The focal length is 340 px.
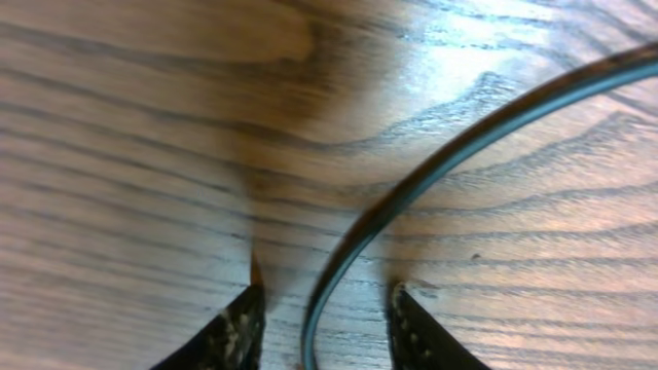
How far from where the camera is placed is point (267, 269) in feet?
0.30

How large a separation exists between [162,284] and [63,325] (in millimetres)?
40

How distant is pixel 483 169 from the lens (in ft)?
0.25

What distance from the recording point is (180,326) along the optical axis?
10.3 centimetres

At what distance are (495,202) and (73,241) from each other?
11.0 cm

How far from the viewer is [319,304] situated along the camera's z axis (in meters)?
0.10

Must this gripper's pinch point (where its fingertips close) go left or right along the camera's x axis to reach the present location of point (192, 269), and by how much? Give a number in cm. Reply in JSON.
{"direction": "left", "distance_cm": 3.7}

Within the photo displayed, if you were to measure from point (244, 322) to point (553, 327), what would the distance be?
9.0 cm

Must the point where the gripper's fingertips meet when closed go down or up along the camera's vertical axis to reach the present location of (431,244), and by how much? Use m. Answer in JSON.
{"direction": "up", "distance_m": 0.019}

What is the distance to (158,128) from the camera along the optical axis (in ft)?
0.25

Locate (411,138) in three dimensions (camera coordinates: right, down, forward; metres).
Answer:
(0.018, -0.010, 0.074)

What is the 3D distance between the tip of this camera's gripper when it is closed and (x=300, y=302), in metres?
0.008

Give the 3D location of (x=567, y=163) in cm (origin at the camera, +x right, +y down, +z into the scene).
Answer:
(5.4, -0.5, 7.6)

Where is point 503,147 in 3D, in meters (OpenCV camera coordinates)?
(0.039, -0.009, 0.074)

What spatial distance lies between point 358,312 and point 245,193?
1.92 inches

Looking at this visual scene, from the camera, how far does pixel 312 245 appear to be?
88 millimetres

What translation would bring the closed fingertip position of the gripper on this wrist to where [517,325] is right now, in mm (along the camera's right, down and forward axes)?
(57, 8, 3)

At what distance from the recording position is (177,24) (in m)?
0.07

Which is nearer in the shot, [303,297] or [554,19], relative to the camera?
[554,19]

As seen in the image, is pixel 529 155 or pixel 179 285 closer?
pixel 529 155

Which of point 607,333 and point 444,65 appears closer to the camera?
point 444,65

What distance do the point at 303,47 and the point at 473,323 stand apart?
89 millimetres

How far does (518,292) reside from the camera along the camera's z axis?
3.65 inches

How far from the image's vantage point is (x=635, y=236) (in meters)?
0.08
